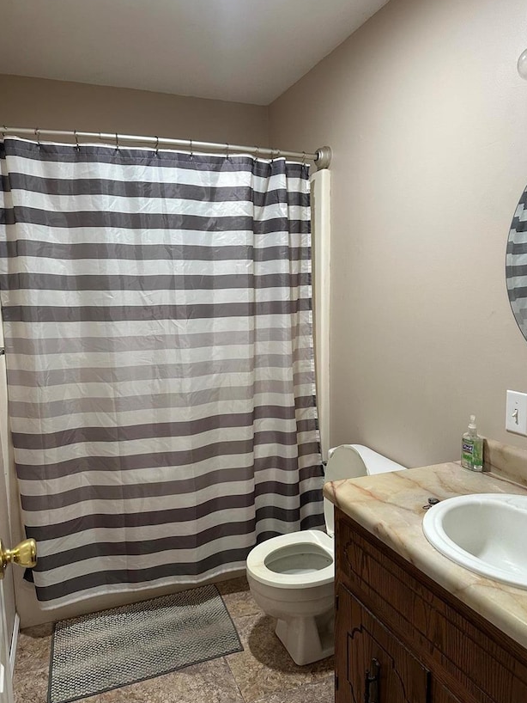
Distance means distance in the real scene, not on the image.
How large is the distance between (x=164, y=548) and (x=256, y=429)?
693 millimetres

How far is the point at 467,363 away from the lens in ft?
5.27

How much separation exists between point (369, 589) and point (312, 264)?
1.57m

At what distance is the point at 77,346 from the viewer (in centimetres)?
212

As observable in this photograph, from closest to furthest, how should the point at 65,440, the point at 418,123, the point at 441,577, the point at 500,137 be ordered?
the point at 441,577, the point at 500,137, the point at 418,123, the point at 65,440

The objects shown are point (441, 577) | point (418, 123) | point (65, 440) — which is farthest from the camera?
point (65, 440)

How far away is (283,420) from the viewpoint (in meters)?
2.43

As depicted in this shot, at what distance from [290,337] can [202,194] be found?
29.8 inches

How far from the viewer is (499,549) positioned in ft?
4.25

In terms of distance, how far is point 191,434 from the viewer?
2309 mm

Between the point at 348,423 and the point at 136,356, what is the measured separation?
100 centimetres

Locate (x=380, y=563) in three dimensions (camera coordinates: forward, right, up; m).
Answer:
(1.29, 0.30, -0.55)

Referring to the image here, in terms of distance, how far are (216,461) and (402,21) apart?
1.93m

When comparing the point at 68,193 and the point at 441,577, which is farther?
the point at 68,193

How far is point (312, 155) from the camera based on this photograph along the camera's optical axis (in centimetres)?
238

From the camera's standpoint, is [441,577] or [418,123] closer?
[441,577]

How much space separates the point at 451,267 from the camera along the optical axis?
1656 mm

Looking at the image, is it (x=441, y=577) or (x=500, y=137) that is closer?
(x=441, y=577)

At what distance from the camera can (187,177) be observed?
2.19 m

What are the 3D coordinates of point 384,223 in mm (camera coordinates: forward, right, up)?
(1984, 475, 505)

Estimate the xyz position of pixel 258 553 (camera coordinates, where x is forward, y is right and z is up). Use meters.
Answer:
(2.03, -0.02, -0.82)

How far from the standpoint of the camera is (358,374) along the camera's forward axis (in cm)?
222

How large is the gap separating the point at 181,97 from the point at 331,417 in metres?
1.90
